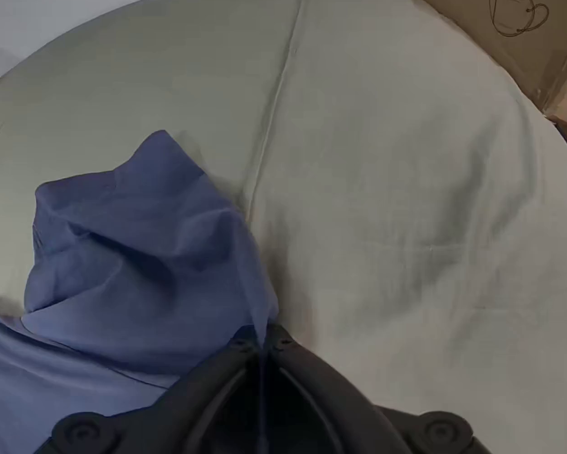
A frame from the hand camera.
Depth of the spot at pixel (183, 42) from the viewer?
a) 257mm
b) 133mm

a

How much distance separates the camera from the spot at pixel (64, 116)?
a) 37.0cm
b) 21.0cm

b

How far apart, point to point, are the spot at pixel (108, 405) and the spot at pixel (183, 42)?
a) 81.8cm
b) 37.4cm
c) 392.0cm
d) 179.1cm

b

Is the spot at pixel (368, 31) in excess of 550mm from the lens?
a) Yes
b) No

b

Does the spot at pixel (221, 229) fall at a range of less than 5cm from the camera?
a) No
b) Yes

a

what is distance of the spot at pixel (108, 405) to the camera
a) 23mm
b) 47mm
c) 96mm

c

